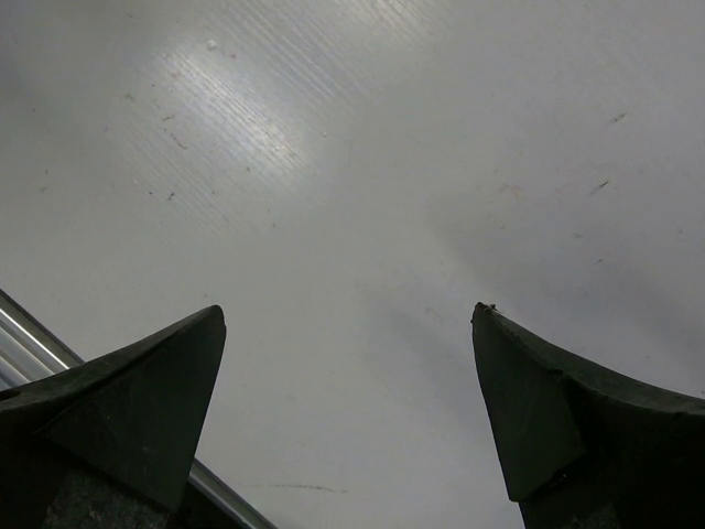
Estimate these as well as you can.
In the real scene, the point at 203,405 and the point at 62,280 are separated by 0.29 metres, point to point.
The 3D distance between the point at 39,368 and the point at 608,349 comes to 0.45 metres.
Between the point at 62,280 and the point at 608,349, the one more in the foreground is the point at 608,349.
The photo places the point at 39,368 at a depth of 0.38 metres.
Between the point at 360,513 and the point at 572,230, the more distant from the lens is the point at 360,513.
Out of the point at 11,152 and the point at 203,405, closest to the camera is the point at 203,405.
